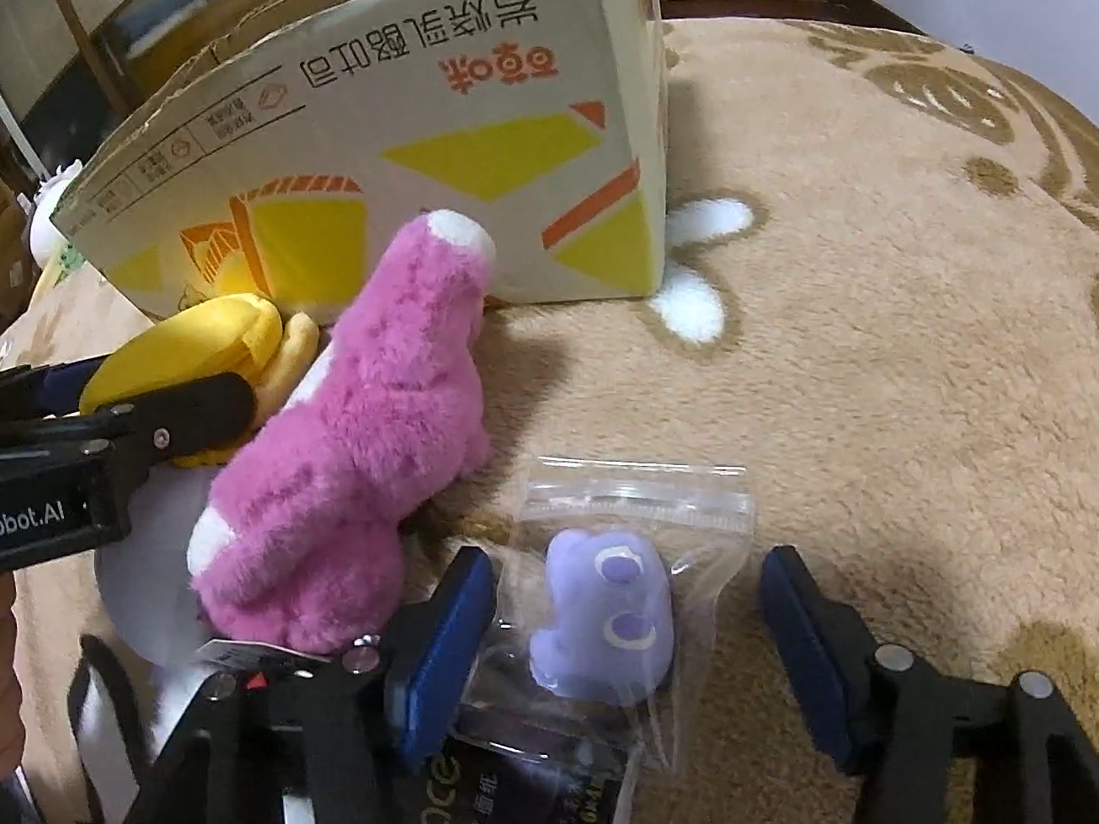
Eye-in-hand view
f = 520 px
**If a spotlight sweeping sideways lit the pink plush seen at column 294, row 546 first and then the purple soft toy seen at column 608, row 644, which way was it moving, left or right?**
right

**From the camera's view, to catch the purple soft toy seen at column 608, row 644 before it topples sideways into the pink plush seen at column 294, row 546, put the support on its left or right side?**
left

